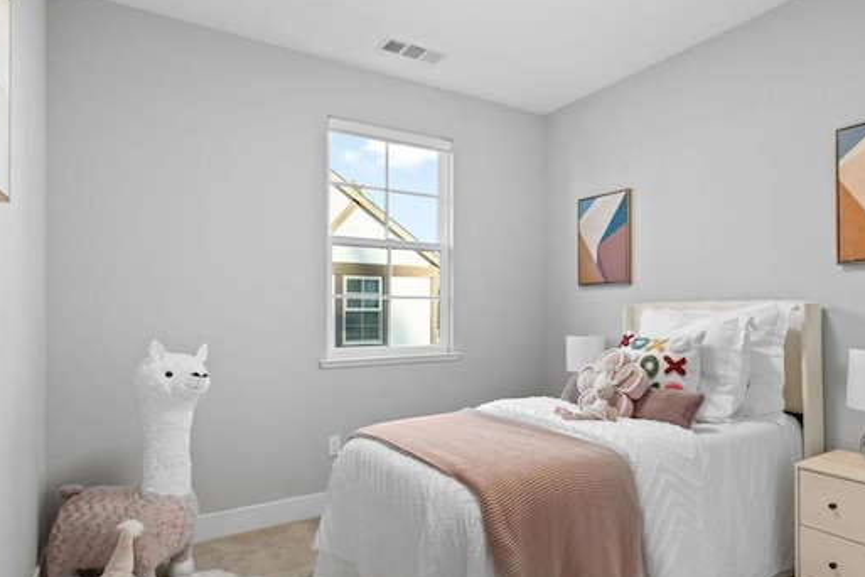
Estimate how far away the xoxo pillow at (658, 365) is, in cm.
247.3
